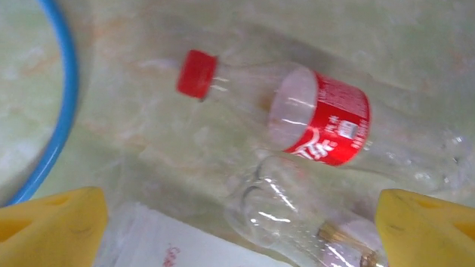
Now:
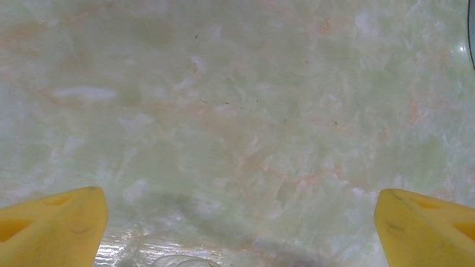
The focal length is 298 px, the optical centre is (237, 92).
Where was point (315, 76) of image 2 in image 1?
[343, 35]
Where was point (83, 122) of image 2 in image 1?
[159, 85]
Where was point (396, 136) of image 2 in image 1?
[439, 86]
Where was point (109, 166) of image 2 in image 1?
[181, 117]
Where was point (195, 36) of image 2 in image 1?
[234, 13]
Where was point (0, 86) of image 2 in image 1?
[105, 62]
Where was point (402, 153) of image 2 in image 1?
[449, 103]
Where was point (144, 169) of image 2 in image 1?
[206, 119]
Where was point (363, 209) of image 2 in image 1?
[411, 157]
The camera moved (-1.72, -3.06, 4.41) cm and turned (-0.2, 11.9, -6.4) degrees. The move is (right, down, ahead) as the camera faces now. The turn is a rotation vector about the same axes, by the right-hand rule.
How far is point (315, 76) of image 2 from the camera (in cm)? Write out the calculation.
Match in image 1: (343, 35)
Lens distortion: small
With the camera's turn undone = (343, 35) rotated by (0.2, -11.9, 6.4) degrees = (283, 45)
Shift in x = 283 − 315 = -32 px
Pixels from centre = 283 − 237 = 46 px
Depth = (focal length × move right − pixels from centre × move ahead) / shift = (298 × (-1.72) − 46 × 4.41) / (-32) = (-512.56 − 202.86) / (-32) = -715.42 / (-32) = 22.4 cm
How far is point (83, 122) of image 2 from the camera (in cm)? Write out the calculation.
Match in image 1: (159, 85)
Lens distortion: small
With the camera's turn undone = (159, 85) rotated by (0.2, -11.9, 6.4) degrees = (90, 70)
Shift in y = 70 − 122 = -52 px
Pixels from centre = 70 − 92 = -22 px
Depth = (focal length × move down − pixels from centre × move ahead) / shift = (298 × (-3.06) − (-22) × 4.41) / (-52) = (-911.88 − (-97.02)) / (-52) = -814.86 / (-52) = 15.7 cm
